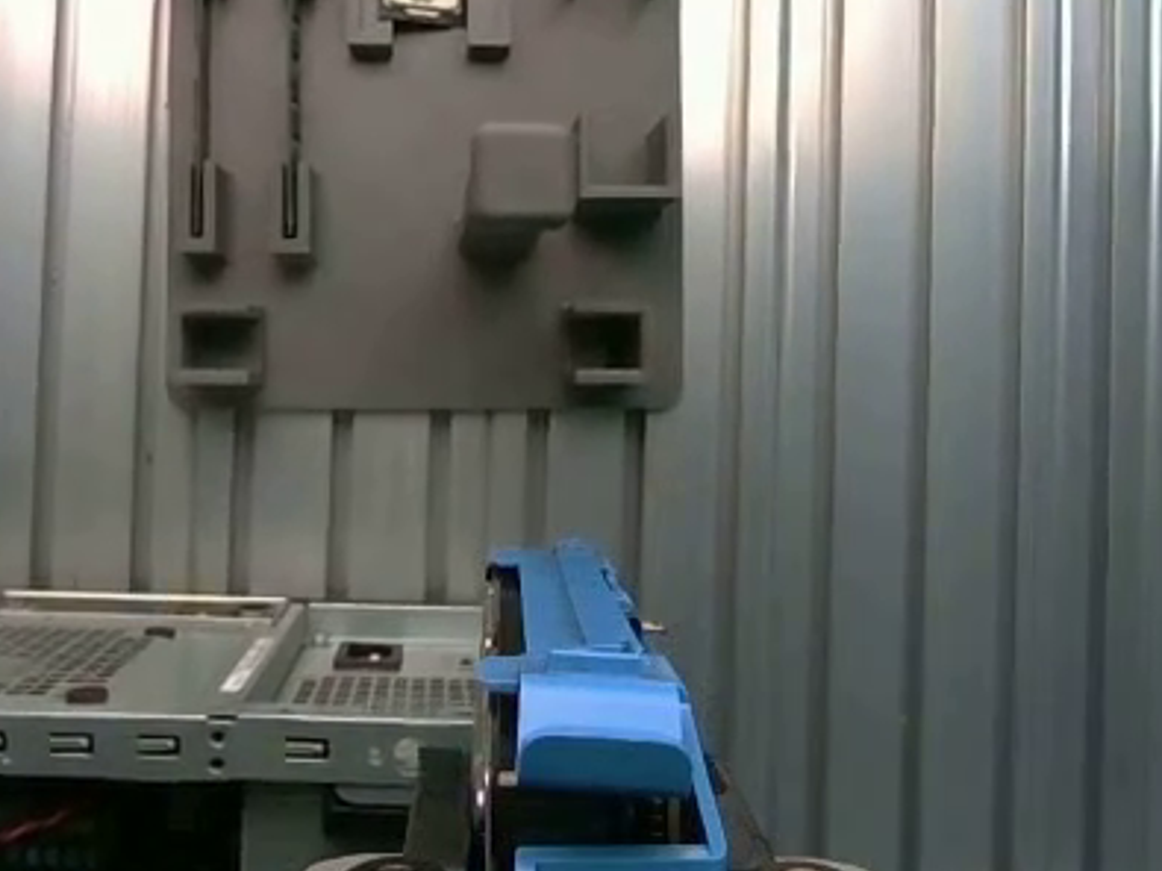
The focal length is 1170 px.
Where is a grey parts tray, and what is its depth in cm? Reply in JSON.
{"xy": [428, 72], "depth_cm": 46.9}
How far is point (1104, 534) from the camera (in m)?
0.483
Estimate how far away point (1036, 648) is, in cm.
47.9
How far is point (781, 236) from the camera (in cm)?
48.4
